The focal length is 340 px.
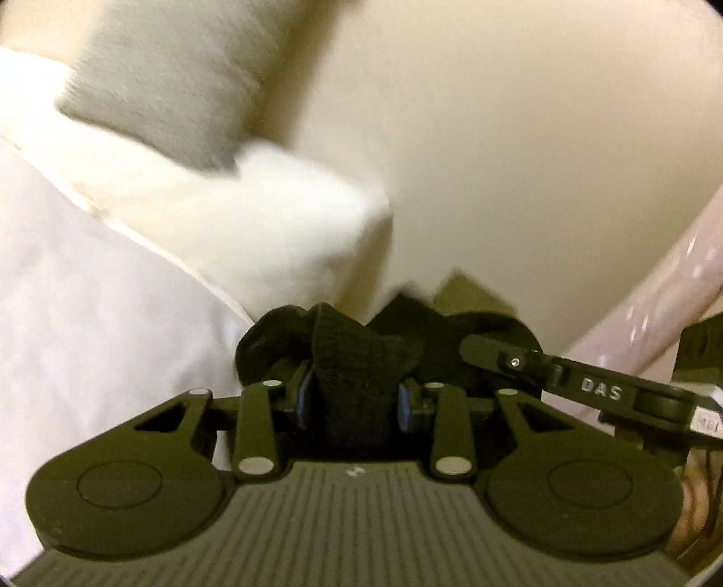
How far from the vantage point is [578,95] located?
367 millimetres

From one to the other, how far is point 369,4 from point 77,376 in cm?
61.2

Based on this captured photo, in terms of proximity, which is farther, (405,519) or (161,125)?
(161,125)

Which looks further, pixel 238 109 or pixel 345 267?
pixel 345 267

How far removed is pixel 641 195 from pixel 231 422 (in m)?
0.662

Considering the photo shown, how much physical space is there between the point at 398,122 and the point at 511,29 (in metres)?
0.242

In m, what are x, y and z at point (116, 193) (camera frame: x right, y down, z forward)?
(-0.347, -0.145, 0.376)

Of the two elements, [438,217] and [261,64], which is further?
[438,217]

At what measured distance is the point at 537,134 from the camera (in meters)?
0.423

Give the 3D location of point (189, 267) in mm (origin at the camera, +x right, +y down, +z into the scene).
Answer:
(-222, -36, 403)

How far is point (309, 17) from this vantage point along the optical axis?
0.377 meters

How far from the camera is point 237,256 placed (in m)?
0.411

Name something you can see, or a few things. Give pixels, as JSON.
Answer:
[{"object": "bunched black knit cloth", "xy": [357, 361]}]

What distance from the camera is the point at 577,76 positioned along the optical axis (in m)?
0.351

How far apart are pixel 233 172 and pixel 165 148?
0.347 feet

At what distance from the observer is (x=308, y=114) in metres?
0.477

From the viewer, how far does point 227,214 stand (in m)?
0.403

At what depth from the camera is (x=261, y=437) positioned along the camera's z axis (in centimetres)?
7.2
